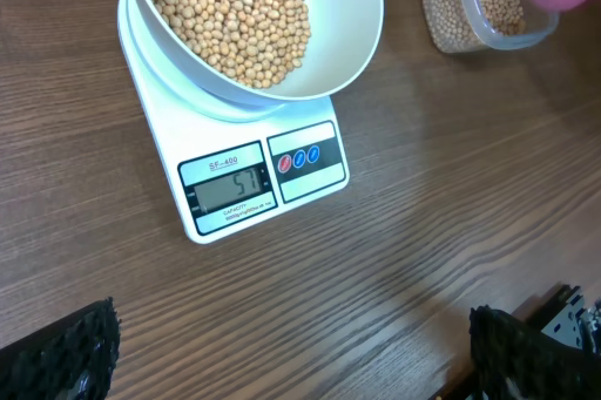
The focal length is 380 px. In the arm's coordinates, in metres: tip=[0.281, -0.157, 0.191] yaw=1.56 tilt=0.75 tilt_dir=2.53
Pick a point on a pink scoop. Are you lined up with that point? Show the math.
Pink scoop: pixel (554, 0)
Going straight down, the gripper lands at: (170, 269)
Offset right in the picture: about 0.305 m
Offset up in the picture: about 0.244 m
Picture right, in the arm's axes = (cos(yaw), sin(yaw)) = (cos(1.56), sin(1.56)) = (0.011, 1.000)
Picture up, in the arm's axes = (-sin(yaw), cos(yaw)) = (-1.000, 0.011)
Move = offset right * picture right + offset up * picture up = 0.305 * (0.011, 1.000) + 0.244 * (-1.000, 0.011) = (-0.241, 0.308) m
Goal = tip + move = (0.281, -0.157) + (-0.241, 0.308) = (0.040, 0.151) m
Length of the move = sqrt((-0.241)^2 + 0.308^2) = 0.391 m
Lined up (within 0.02 m)? 0.391 >= 0.02, so no
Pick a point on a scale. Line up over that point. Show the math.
Scale: pixel (254, 160)
Going straight down, the gripper lands at: (170, 269)
Offset right in the picture: about 0.054 m
Offset up in the picture: about 0.084 m
Picture right, in the arm's axes = (cos(yaw), sin(yaw)) = (cos(1.56), sin(1.56)) = (0.011, 1.000)
Picture up, in the arm's axes = (-sin(yaw), cos(yaw)) = (-1.000, 0.011)
Move = offset right * picture right + offset up * picture up = 0.054 * (0.011, 1.000) + 0.084 * (-1.000, 0.011) = (-0.083, 0.055) m
Goal = tip + move = (0.281, -0.157) + (-0.083, 0.055) = (0.198, -0.102) m
Length of the move = sqrt((-0.083)^2 + 0.055^2) = 0.100 m
Already lined up (within 0.02 m)? 0.100 >= 0.02, so no
